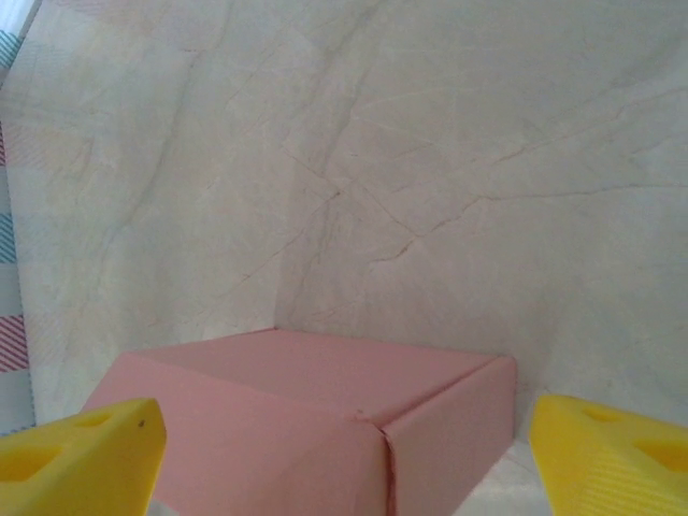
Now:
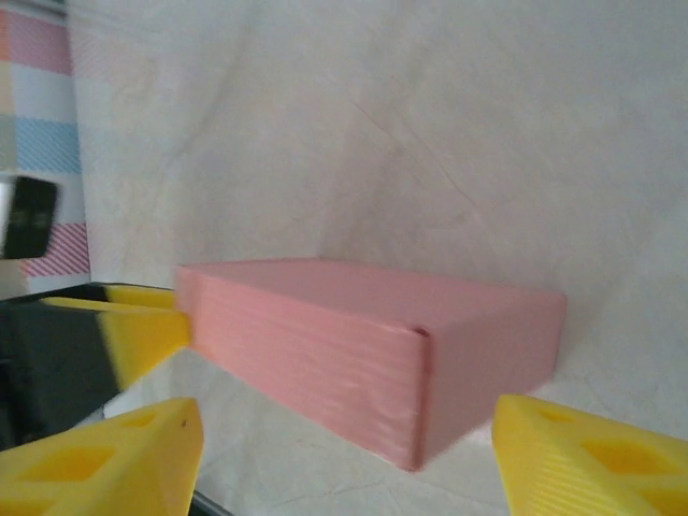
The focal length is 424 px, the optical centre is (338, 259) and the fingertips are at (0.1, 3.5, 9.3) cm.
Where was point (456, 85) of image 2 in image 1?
[382, 126]
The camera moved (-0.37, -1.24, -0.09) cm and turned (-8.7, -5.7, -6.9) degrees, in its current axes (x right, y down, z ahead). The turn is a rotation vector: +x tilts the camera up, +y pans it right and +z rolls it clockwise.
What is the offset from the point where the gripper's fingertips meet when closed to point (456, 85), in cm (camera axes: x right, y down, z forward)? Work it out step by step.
In image 1: (382, 126)
Lens distortion: small
Without the rotation = (382, 126) rotated by (8.7, 5.7, 6.9) degrees = (450, 58)
Parallax in y = 58 − 85 = -27 px
Pixels from centre = 58 − 259 = -201 px
Depth = (focal length × move down − pixels from centre × move ahead) / parallax = (424 × (-1.24) − (-201) × (-0.09)) / (-27) = (-525.76 − 18.09) / (-27) = -543.85 / (-27) = 20.1 cm
Right of the camera = (x − centre x) × depth / focal length = (456 − 338) × 20.1 / 424 = 5.6 cm
Down from the camera = (y − centre y) × depth / focal length = (85 − 259) × 20.1 / 424 = -8.2 cm
Offset = (right, down, depth) − fingertips = (5.6, -8.2, 20.1) − (0.1, 3.5, 9.3) = (5.5, -11.7, 10.8) cm
Between the fingers? no
